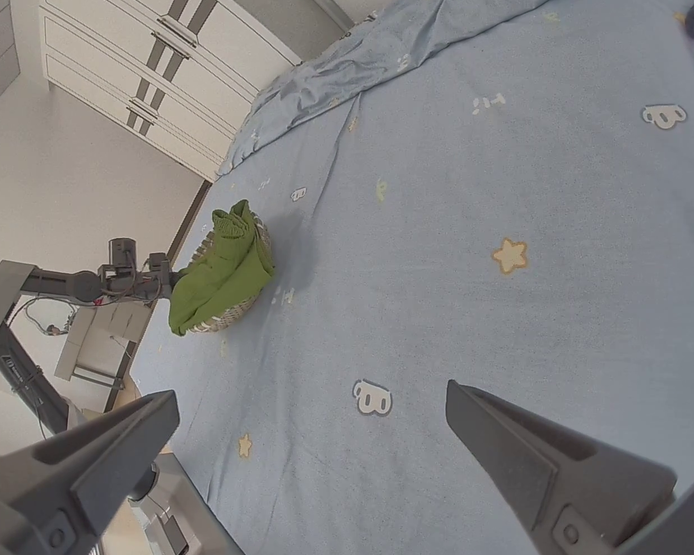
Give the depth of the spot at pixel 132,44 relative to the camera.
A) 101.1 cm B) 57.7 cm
A

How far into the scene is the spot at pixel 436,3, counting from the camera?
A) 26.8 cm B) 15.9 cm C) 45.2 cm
C

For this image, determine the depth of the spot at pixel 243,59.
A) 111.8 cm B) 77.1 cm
A

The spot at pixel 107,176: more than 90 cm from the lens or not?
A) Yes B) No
A

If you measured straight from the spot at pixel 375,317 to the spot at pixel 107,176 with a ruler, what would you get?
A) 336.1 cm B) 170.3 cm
A

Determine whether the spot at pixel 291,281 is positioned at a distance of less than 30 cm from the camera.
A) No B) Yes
A

